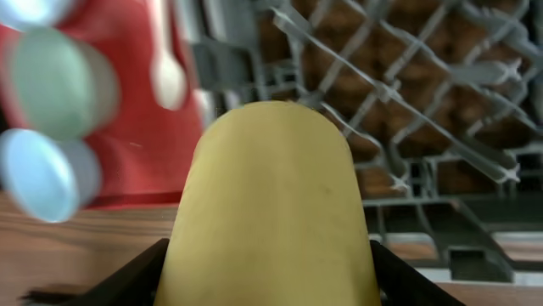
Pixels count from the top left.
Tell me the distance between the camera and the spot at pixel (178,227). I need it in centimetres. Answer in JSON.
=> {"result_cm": 8.0}
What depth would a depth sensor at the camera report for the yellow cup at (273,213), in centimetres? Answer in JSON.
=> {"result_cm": 7.0}
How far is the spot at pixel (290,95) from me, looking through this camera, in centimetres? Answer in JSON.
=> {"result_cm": 24.8}
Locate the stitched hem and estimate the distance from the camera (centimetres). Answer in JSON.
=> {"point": null, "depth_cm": null}
